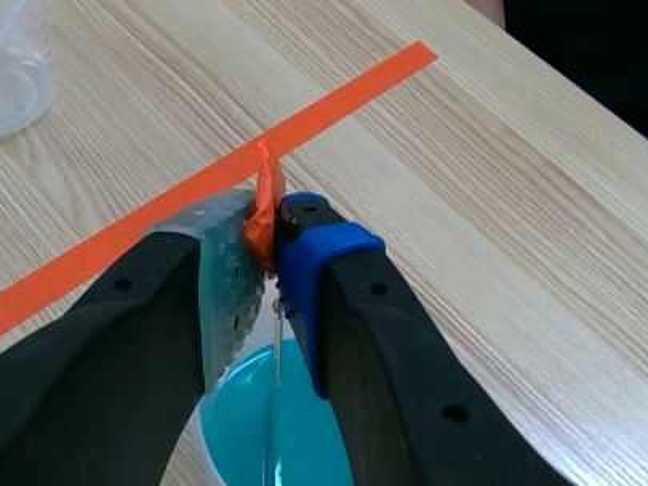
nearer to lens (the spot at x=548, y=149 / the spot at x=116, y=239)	The spot at x=116, y=239
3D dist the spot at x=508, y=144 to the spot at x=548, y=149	2.7cm
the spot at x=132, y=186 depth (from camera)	34.3cm
